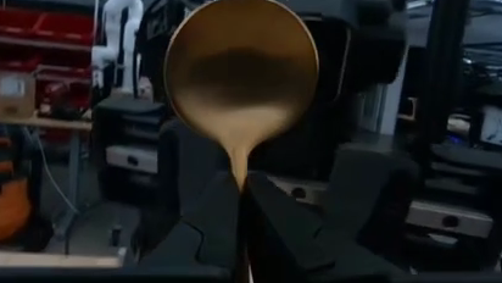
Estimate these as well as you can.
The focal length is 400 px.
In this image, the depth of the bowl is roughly 4.1 inches.
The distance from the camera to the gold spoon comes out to 4.5 inches.
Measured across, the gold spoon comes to 1.7 inches.
